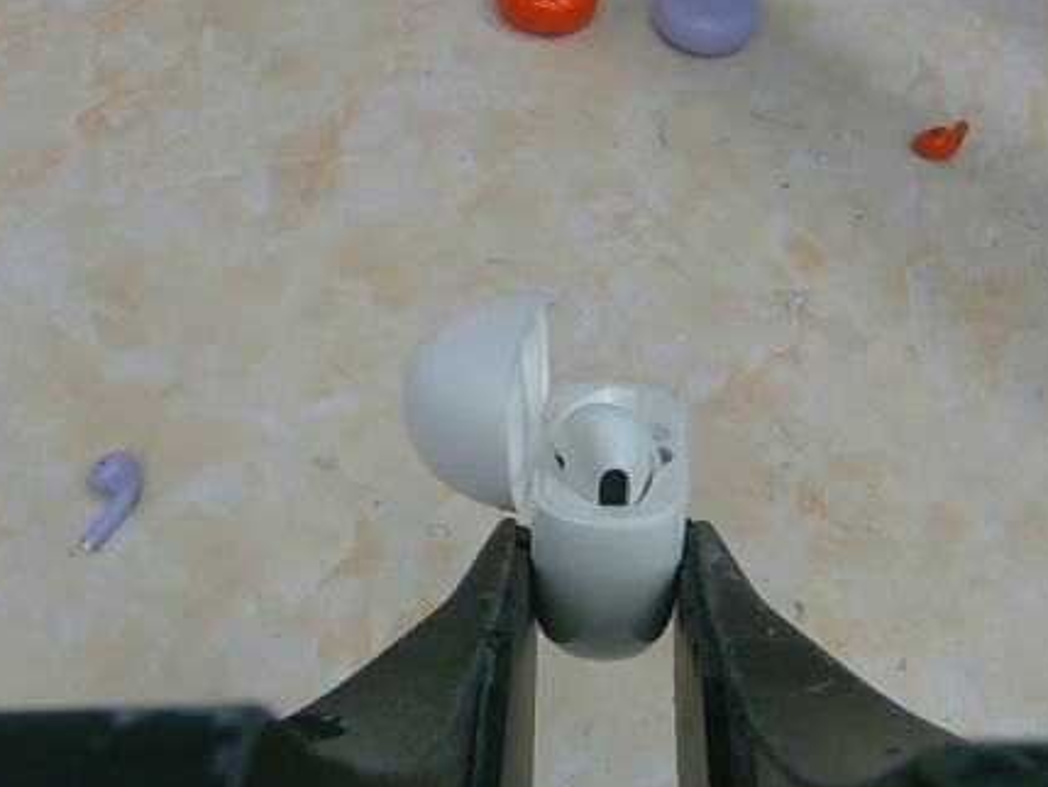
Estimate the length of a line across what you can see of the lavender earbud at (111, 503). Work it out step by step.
True size ≈ 3.1 cm
Edge pixels: (106, 544), (120, 449)
Apparent size = √((120 - 106)² + (544 - 449)²) = 96 px
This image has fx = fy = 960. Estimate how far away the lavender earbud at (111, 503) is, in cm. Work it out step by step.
Depth = focal length · true size / apparent size = 960 · 3.1 / 96 = 31.0 cm
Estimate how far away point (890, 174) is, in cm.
42.3
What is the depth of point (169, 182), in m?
0.378
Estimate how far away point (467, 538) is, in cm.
31.7
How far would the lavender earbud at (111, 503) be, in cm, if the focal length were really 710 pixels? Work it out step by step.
Depth = focal length · true size / apparent size = 710 · 3.1 / 96 = 22.9 cm
